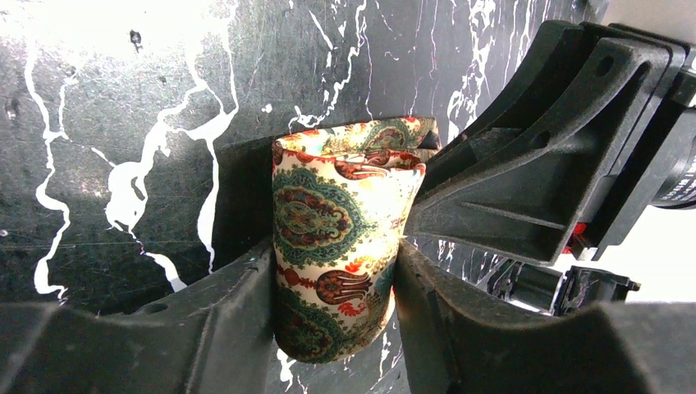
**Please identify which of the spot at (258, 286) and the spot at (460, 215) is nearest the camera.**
the spot at (258, 286)

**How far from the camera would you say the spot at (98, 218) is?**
101 mm

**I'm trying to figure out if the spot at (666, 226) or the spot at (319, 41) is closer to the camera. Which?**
the spot at (319, 41)

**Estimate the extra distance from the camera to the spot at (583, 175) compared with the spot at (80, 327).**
114 mm

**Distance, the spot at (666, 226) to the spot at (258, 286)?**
800 mm

